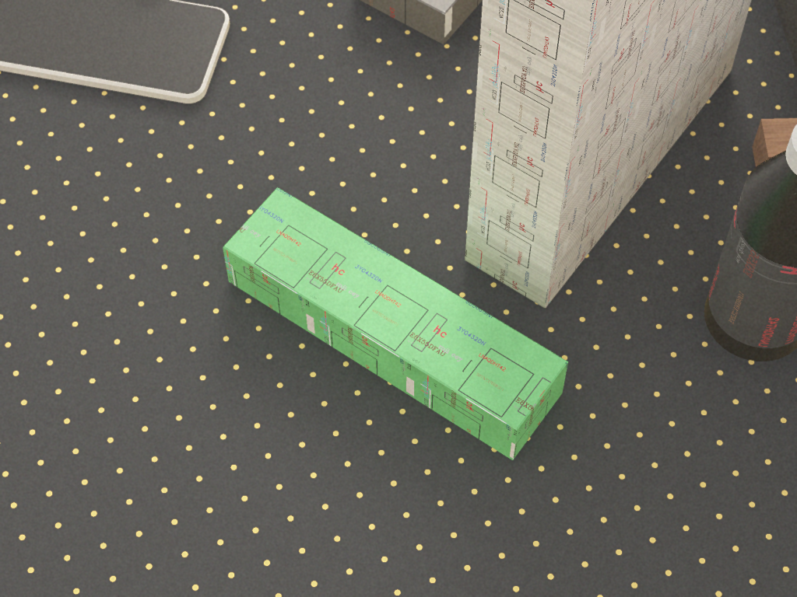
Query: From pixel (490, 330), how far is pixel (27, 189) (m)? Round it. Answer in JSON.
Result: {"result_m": 0.29}
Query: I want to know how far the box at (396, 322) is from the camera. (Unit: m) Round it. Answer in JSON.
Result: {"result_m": 0.82}
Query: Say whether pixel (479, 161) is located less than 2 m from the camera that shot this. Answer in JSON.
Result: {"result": true}
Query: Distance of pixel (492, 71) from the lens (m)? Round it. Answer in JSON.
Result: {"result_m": 0.73}
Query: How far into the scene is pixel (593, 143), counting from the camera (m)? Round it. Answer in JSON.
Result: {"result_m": 0.77}
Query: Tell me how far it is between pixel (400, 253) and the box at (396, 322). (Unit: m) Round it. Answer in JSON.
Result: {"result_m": 0.08}
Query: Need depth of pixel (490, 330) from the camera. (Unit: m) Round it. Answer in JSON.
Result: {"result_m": 0.82}
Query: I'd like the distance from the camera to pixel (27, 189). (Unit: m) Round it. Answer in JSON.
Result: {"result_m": 0.91}
